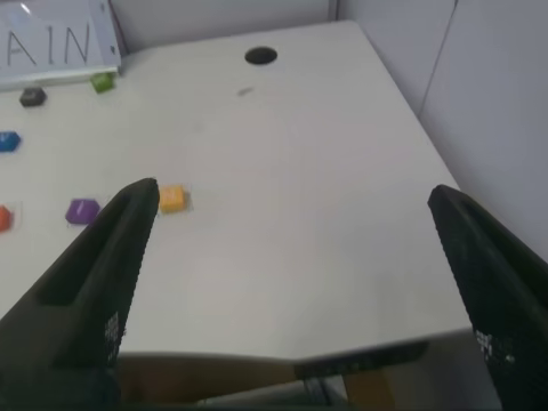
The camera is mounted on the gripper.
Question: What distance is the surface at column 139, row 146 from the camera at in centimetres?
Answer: 53.5

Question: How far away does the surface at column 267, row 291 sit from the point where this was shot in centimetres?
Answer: 39.4

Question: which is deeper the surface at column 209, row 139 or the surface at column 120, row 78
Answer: surface at column 120, row 78

